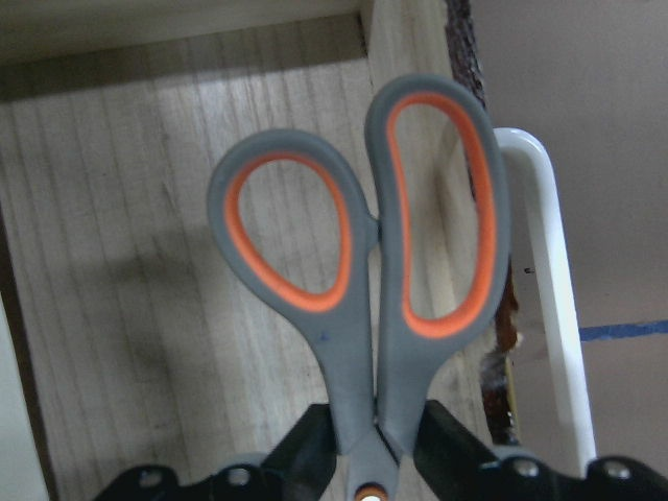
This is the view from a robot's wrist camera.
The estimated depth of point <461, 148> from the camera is 5 inches.
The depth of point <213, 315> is 8 inches.
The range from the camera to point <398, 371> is 5 inches.
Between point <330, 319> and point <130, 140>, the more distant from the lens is point <130, 140>.
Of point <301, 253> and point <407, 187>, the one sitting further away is point <301, 253>.
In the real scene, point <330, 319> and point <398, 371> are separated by 1 inch, point to point.
